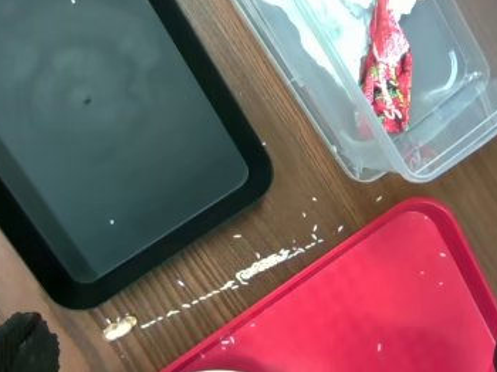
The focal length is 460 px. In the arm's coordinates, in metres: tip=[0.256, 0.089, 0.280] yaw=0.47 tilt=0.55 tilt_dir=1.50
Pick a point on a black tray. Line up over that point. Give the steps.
Black tray: at (63, 87)
Where the gripper would land: (166, 216)
Error right in the picture ≈ -0.079 m
Error up in the picture ≈ 0.100 m
Picture right, in the arm's axes = (cos(yaw), sin(yaw)) = (cos(0.47), sin(0.47)) = (0.892, 0.453)
Picture up, in the arm's axes = (-sin(yaw), cos(yaw)) = (-0.453, 0.892)
Move = error right · picture right + error up · picture up = -0.079 · (0.892, 0.453) + 0.100 · (-0.453, 0.892) = (-0.116, 0.053) m
Goal = tip + move = (0.256, 0.089) + (-0.116, 0.053) = (0.140, 0.142) m
Length of the move = √((-0.116)² + 0.053²) = 0.128 m
Lined up already (within 0.02 m)? 0.128 ≥ 0.02, so no
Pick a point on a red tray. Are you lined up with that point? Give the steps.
Red tray: at (368, 337)
Where the gripper would land: (166, 216)
Error right in the picture ≈ 0.186 m
Error up in the picture ≈ -0.115 m
Picture right, in the arm's axes = (cos(yaw), sin(yaw)) = (cos(0.47), sin(0.47)) = (0.892, 0.453)
Picture up, in the arm's axes = (-sin(yaw), cos(yaw)) = (-0.453, 0.892)
Move = error right · picture right + error up · picture up = 0.186 · (0.892, 0.453) + (-0.115) · (-0.453, 0.892) = (0.218, -0.018) m
Goal = tip + move = (0.256, 0.089) + (0.218, -0.018) = (0.474, 0.071) m
Length of the move = √(0.218² + (-0.018)²) = 0.219 m
Lined up (within 0.02 m)? 0.219 ≥ 0.02, so no
